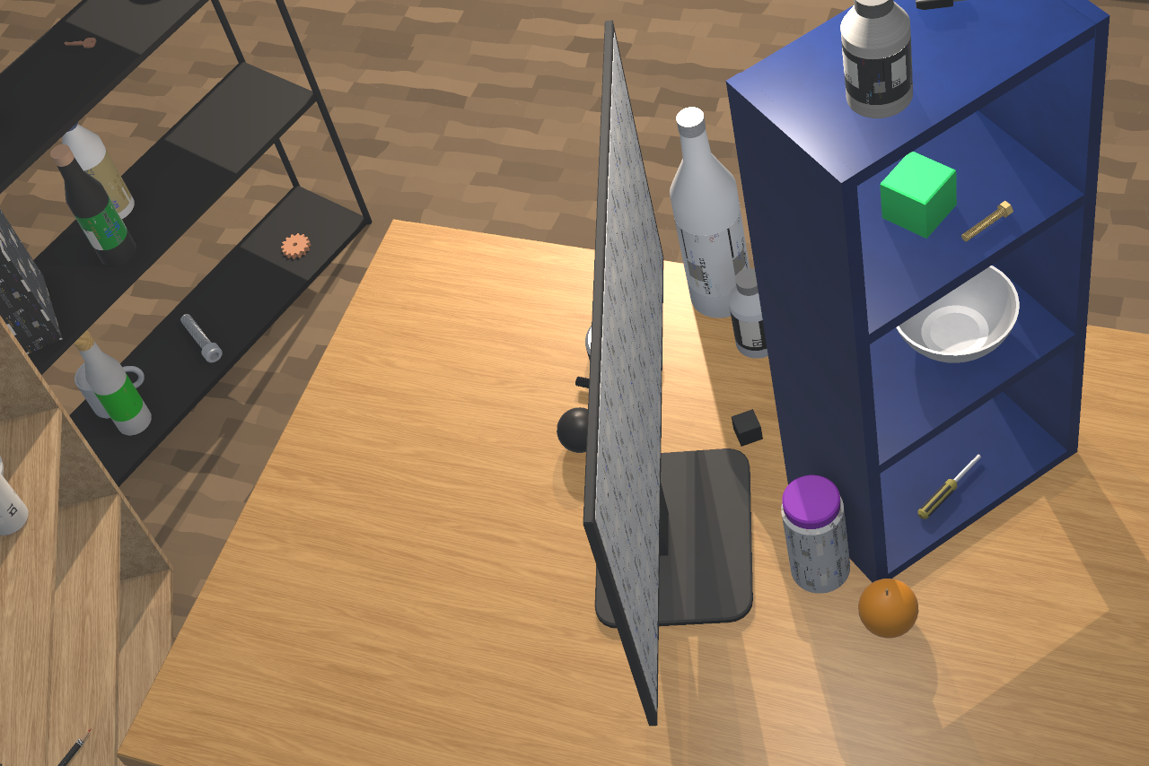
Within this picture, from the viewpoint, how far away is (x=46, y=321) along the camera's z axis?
8.941 feet

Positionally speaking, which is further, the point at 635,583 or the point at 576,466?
the point at 576,466

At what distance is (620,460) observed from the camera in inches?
62.53

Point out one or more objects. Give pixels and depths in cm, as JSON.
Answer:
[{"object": "bottle", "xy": [706, 219], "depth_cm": 201.3}, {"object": "jar", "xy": [815, 534], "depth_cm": 180.7}]

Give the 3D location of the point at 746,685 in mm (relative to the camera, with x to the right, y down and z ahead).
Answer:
(177, 313, 1857)

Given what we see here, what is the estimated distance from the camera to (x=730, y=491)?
1991 millimetres

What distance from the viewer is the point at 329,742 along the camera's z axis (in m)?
1.91

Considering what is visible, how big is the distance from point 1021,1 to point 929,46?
89mm

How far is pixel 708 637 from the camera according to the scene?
6.229 ft

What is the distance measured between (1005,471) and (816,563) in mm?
250

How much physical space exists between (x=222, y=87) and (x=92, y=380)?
546 millimetres

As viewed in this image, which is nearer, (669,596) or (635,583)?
(635,583)

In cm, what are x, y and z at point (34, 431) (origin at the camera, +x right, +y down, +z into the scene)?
(-74.8, 6.8, 249.2)

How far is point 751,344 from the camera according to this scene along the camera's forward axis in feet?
6.85

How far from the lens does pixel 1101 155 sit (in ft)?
9.96

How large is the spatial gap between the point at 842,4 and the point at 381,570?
1785mm

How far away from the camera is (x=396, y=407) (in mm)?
2160

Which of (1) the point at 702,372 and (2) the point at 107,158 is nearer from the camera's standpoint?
(1) the point at 702,372
